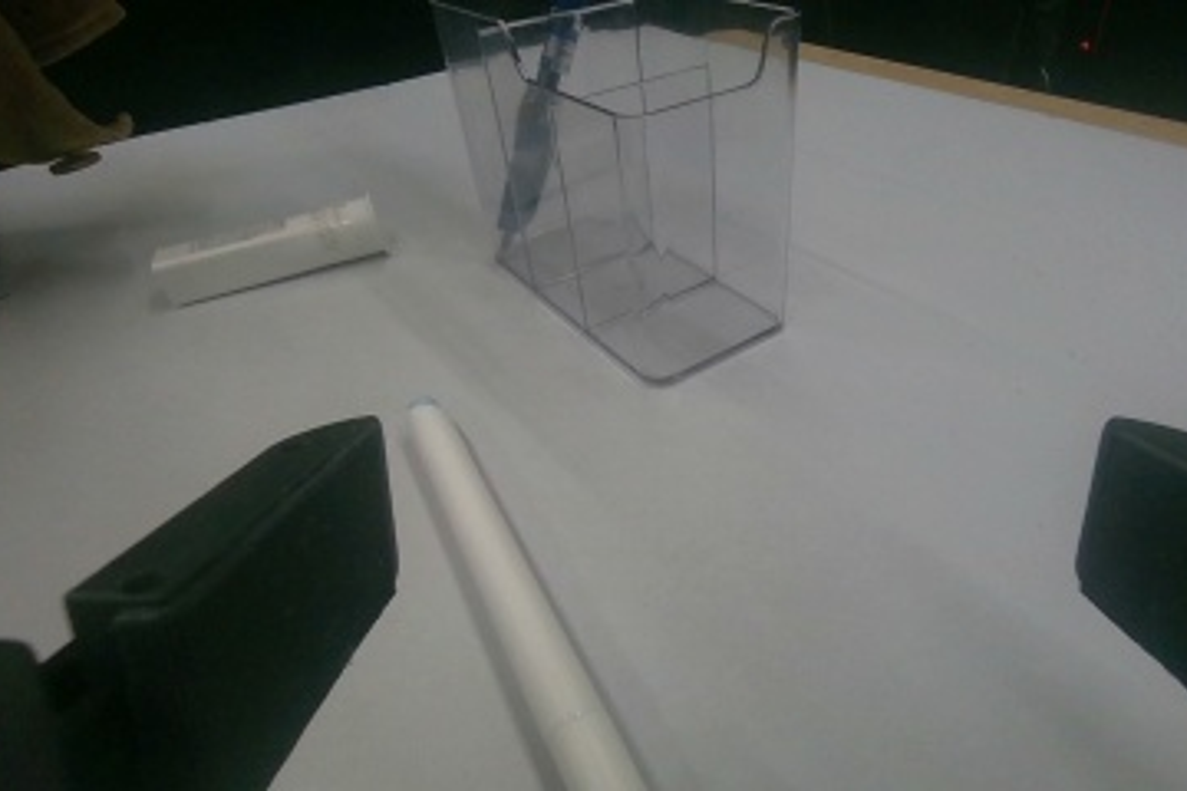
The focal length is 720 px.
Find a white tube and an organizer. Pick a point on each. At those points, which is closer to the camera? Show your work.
White tube: pixel (565, 706), depth ≈ 14.1 cm
Organizer: pixel (591, 123), depth ≈ 18.8 cm
Depths: 14.1 < 18.8
Closer: white tube
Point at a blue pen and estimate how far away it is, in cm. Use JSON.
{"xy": [532, 153], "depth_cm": 22.8}
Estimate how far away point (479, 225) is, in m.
0.341
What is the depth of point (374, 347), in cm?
26.3
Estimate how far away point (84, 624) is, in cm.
4.8
